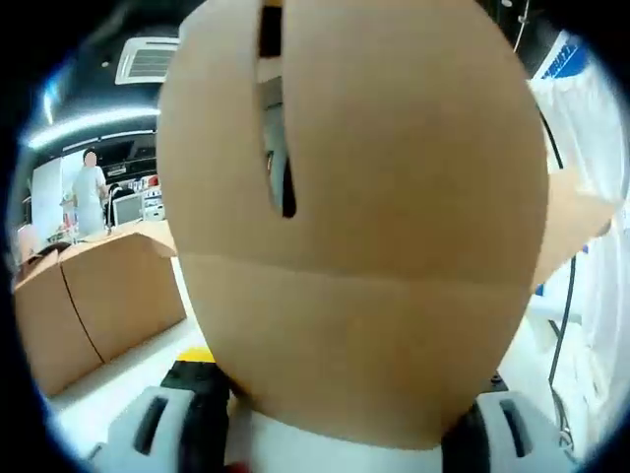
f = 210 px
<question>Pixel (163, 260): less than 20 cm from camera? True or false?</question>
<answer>True.</answer>
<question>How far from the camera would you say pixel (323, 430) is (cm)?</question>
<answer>6.4 cm.</answer>
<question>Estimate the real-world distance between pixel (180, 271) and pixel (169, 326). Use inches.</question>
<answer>5.1 in.</answer>
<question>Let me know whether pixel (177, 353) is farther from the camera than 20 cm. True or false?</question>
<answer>False.</answer>
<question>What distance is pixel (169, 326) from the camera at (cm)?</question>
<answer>12.7 cm.</answer>
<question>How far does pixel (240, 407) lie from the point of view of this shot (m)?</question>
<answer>0.076 m.</answer>
